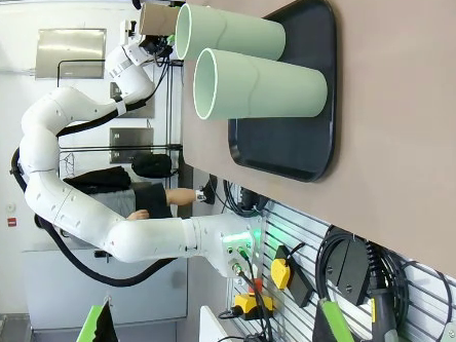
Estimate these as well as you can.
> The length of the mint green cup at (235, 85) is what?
about 175 mm
